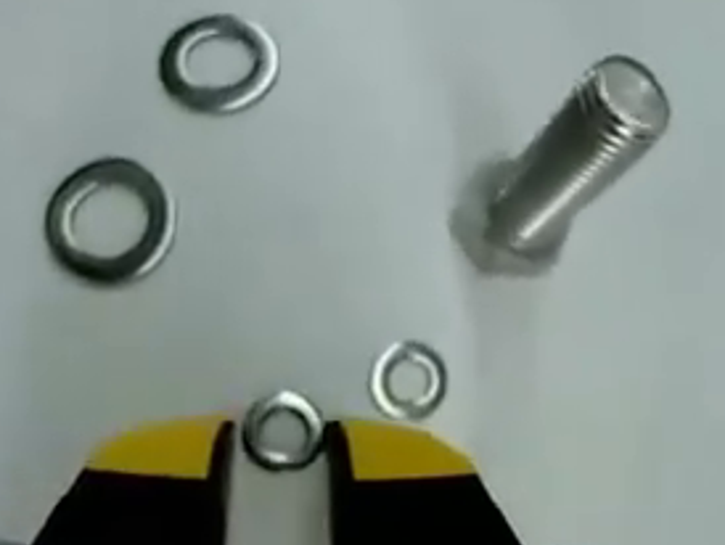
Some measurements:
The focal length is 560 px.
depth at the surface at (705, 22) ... 203 millimetres.
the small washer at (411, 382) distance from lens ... 138 millimetres.
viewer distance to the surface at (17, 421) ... 118 millimetres.
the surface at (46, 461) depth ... 117 millimetres.
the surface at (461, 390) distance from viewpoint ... 139 millimetres.
